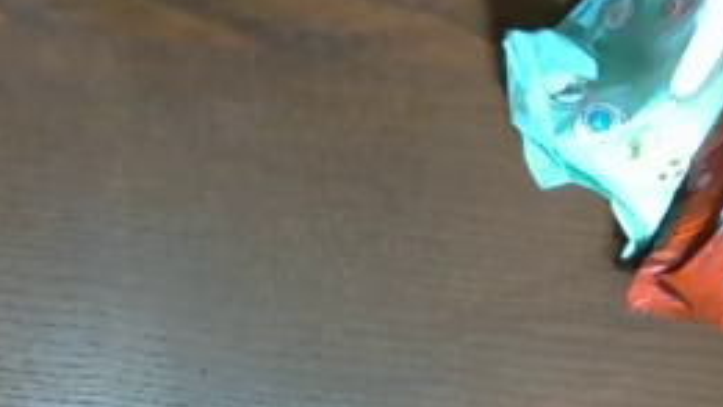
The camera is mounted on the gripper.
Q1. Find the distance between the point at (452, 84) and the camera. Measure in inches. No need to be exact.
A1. About 11 inches from the camera.

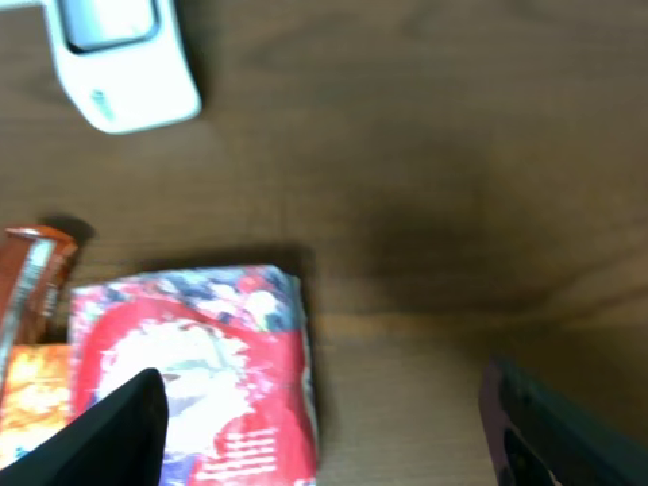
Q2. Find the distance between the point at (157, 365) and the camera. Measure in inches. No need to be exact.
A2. About 9 inches from the camera.

